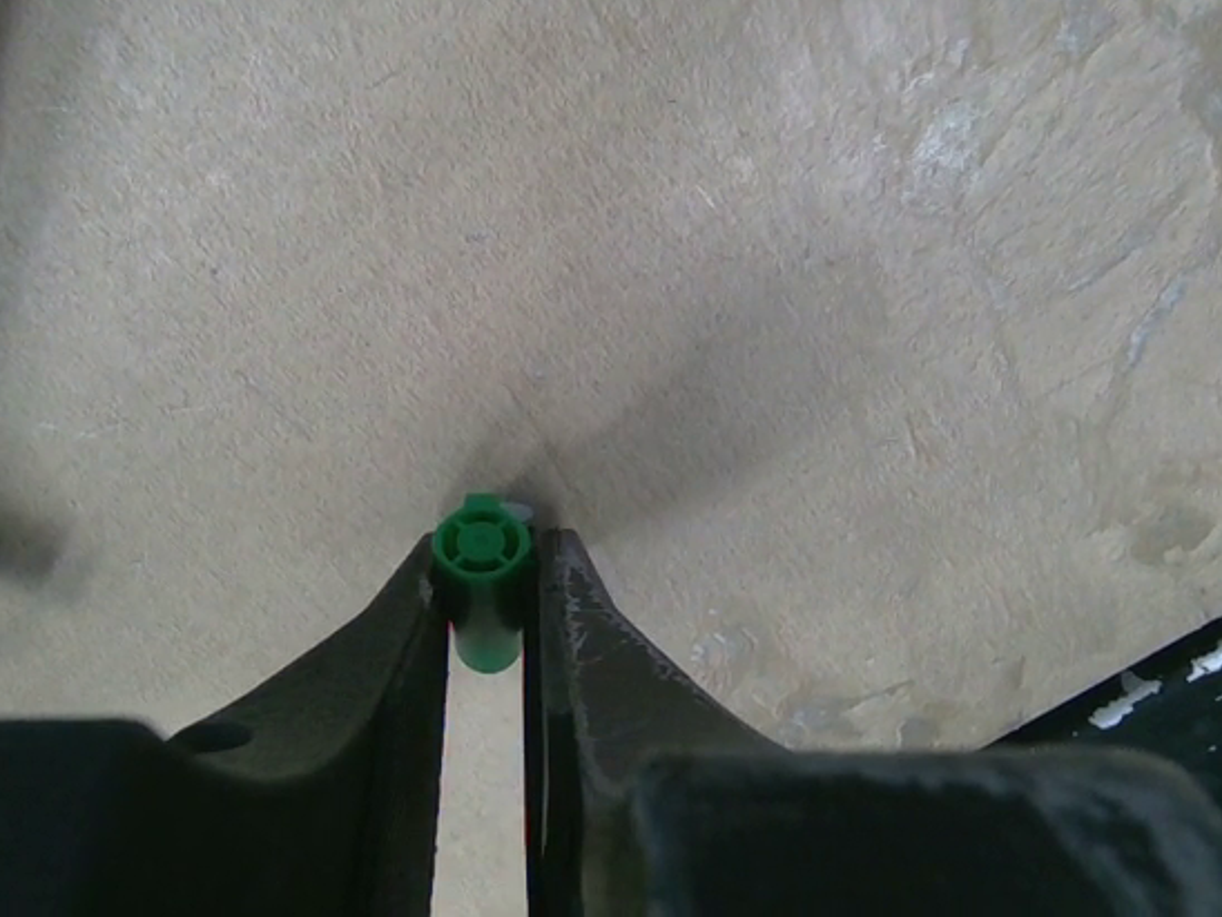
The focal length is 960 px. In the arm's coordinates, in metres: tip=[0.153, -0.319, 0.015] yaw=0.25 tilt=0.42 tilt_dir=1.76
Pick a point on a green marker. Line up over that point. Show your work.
Green marker: at (482, 538)
Spot straight below the gripper: (508, 552)
Gap right in the picture ≈ -0.004 m
Gap up in the picture ≈ 0.010 m
Picture right, in the arm's axes = (cos(yaw), sin(yaw)) = (cos(0.25), sin(0.25)) = (0.969, 0.247)
Picture up, in the arm's axes = (-sin(yaw), cos(yaw)) = (-0.247, 0.969)
Move = gap right × picture right + gap up × picture up = -0.004 × (0.969, 0.247) + 0.010 × (-0.247, 0.969) = (-0.006, 0.009) m
New position = tip + move = (0.153, -0.319) + (-0.006, 0.009) = (0.147, -0.310) m
Length of the move = √((-0.006)² + 0.009²) = 0.011 m
Lined up to begin with (within 0.02 m)? 0.011 < 0.02, so yes
